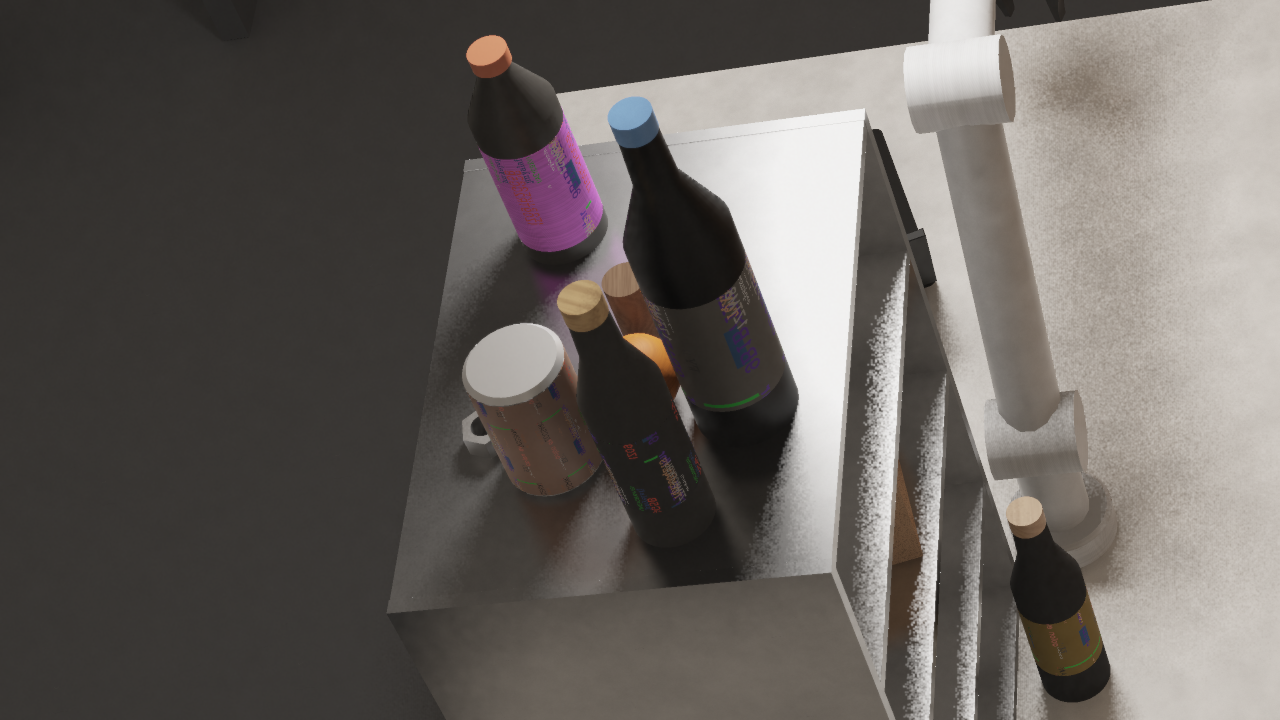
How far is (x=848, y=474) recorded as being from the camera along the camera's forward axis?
2565mm

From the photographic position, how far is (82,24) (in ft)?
16.72

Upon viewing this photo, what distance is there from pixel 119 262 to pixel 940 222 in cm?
172.0

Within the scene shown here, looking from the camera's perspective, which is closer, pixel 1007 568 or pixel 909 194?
pixel 1007 568

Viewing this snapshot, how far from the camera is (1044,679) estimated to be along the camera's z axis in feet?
9.62

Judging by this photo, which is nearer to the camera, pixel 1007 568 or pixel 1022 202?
pixel 1007 568

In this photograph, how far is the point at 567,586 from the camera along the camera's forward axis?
2374mm

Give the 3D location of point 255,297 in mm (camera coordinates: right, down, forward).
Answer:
(-516, -84, 4614)

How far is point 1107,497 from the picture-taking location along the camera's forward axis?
3.02 meters

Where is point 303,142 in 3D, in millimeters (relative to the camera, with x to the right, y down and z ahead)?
(-468, -303, 4789)

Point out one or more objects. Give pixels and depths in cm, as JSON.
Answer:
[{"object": "can", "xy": [531, 409], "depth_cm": 235.9}]

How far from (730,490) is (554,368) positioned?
15.1 centimetres

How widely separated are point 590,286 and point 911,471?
590 millimetres

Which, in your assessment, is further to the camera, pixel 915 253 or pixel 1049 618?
pixel 915 253

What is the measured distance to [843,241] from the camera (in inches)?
98.95

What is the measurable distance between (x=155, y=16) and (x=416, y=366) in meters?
0.91

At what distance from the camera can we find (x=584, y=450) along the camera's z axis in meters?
2.41

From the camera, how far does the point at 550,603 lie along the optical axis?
7.796ft
